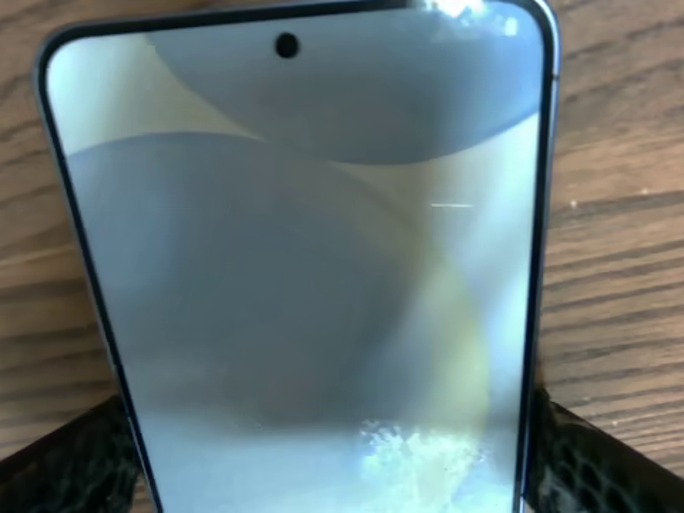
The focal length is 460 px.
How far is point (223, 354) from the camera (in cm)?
8.3
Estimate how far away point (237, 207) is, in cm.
7.2
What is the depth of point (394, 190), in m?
0.071
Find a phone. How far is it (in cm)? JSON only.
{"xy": [304, 144], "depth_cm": 6.9}
